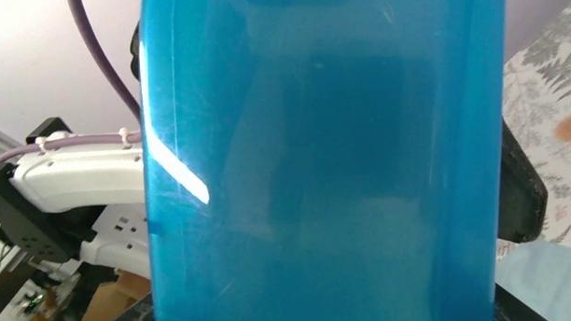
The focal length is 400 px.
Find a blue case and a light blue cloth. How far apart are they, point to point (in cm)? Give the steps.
Blue case: pixel (324, 21), depth ≈ 6.6 cm
Light blue cloth: pixel (563, 279), depth ≈ 36.6 cm
Gap across the image ≈ 26.6 cm
Depth gap = 36.6 − 6.6 = 30.0 cm
Total distance = √(gap across the image² + depth gap²) = √(26.6² + 30.0²) = 40.1 cm
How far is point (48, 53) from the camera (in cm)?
71.4
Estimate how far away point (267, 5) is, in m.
0.066
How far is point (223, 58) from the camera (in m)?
0.067
